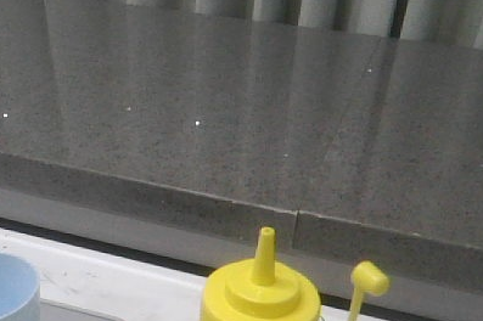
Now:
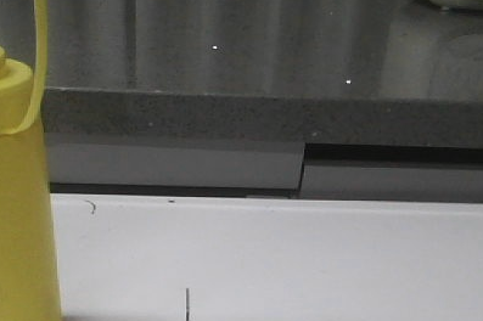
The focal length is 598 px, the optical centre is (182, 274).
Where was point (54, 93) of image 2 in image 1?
[310, 218]
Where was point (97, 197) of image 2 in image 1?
[329, 311]
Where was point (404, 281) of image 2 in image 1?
out of view
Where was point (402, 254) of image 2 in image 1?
out of view
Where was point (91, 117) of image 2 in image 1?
[341, 244]
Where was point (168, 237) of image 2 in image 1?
out of view
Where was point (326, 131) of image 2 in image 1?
out of view
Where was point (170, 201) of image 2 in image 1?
out of view
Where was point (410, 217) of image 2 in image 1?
out of view
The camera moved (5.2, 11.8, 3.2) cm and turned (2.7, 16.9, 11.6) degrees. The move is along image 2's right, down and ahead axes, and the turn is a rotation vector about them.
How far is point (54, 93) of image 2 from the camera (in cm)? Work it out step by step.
In image 1: (310, 218)
Lens distortion: small
Corrected for the turn = (310, 218) rotated by (-2.7, -16.9, -11.6) degrees = (122, 241)
Disparity in y = 241 - 93 = 148 px
Pixels from centre = 241 - 274 = -33 px
Depth = (focal length · move down - pixels from centre · move ahead) / disparity = (598 · 11.8 - (-33) · 3.2) / 148 = (7056.4 - (-105.6)) / 148 = 7162 / 148 = 48.4 cm
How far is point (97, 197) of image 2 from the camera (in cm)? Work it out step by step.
In image 1: (329, 311)
Lens distortion: small
Corrected for the turn = (329, 311) rotated by (-2.7, -16.9, -11.6) degrees = (158, 326)
Disparity in y = 326 - 197 = 129 px
Pixels from centre = 326 - 274 = 52 px
Depth = (focal length · move down - pixels from centre · move ahead) / disparity = (598 · 11.8 - 52 · 3.2) / 129 = (7056.4 - 166.4) / 129 = 6890 / 129 = 53.4 cm
